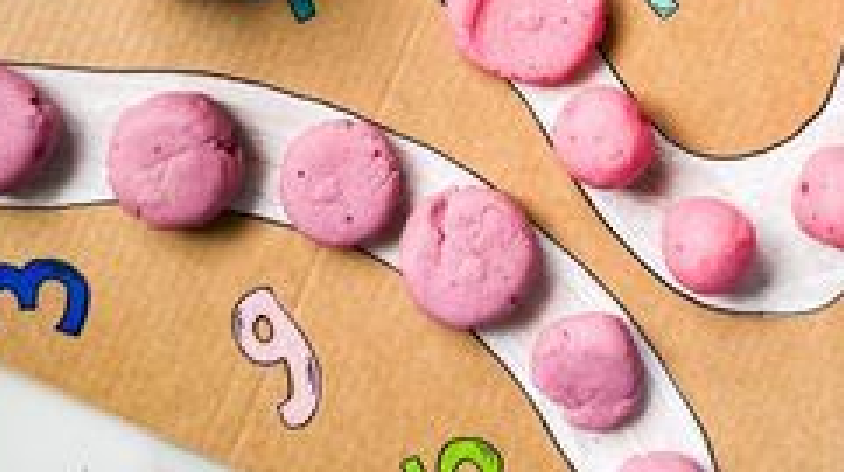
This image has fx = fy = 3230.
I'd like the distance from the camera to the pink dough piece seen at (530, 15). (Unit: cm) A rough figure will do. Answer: approx. 69 cm
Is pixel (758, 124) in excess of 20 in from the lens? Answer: yes
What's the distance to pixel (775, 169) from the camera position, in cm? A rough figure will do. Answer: approx. 69 cm
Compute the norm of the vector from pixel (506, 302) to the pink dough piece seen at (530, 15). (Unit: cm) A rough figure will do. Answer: approx. 6 cm
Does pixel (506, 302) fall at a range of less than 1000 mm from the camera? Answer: yes
